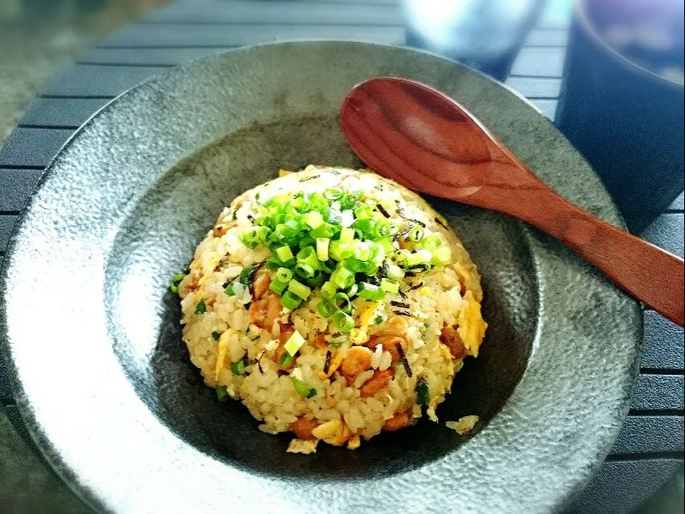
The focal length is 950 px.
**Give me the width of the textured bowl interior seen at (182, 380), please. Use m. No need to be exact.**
~0.16 m.

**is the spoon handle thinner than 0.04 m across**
Yep.

